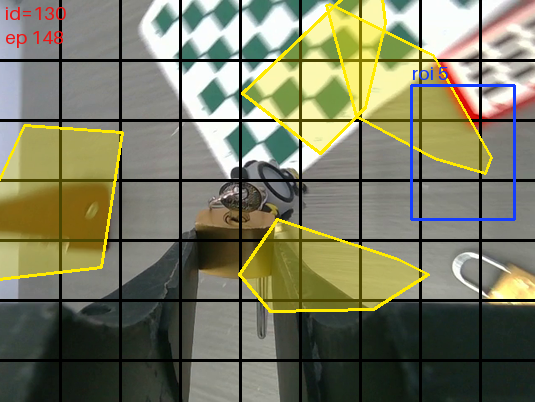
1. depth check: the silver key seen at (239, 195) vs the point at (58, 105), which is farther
the point at (58, 105)
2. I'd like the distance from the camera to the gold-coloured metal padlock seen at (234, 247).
136 mm
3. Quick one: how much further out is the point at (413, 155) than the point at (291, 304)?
250 mm
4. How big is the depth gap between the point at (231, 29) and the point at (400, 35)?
94 mm
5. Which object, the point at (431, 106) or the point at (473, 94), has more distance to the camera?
the point at (431, 106)
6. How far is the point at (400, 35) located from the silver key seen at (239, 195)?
288 mm
